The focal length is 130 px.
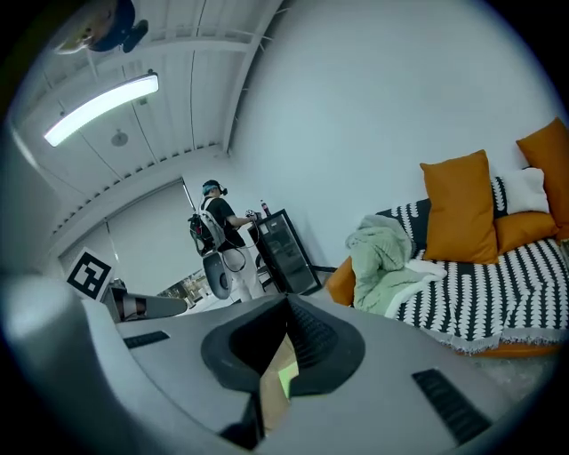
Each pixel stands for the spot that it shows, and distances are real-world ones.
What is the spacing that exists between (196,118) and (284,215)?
1.957 meters

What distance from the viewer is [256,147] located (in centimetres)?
171.5

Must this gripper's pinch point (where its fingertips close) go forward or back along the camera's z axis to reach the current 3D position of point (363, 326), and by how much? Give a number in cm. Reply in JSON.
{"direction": "back", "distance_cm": 5.0}

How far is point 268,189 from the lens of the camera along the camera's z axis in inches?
78.13

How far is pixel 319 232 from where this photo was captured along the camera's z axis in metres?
1.550

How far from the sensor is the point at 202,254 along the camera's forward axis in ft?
3.835

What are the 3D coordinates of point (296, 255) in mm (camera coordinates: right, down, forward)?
(109, 302, 1529)

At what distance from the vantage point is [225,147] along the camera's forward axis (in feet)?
7.371

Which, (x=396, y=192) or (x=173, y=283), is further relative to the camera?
(x=173, y=283)

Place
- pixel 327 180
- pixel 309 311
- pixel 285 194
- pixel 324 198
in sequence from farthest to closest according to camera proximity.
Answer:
pixel 285 194, pixel 324 198, pixel 327 180, pixel 309 311

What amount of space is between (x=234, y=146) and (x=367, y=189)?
2.338 m

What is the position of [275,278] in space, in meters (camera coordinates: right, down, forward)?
(-0.170, 0.699, 1.835)

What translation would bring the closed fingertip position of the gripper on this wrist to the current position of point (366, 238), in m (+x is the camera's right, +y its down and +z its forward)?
(0.456, -0.001, 0.585)

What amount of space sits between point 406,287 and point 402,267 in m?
0.146

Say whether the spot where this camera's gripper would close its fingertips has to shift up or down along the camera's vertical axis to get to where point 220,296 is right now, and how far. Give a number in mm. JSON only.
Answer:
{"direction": "down", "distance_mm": 590}

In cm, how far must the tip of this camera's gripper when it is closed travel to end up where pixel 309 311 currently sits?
3.5

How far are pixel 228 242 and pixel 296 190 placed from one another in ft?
3.066

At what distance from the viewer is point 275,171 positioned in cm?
166.2

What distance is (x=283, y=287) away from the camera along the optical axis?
1813 millimetres

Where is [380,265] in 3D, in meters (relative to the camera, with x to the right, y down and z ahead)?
(0.503, 0.192, 0.623)

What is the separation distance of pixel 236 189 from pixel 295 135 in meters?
1.598

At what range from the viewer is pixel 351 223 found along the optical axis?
3.793 ft

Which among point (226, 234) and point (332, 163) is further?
point (226, 234)

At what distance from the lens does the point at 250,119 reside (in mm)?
1529

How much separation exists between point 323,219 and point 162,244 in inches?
101.97

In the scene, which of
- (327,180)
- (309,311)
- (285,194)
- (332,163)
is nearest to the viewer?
(309,311)

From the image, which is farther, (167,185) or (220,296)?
(167,185)
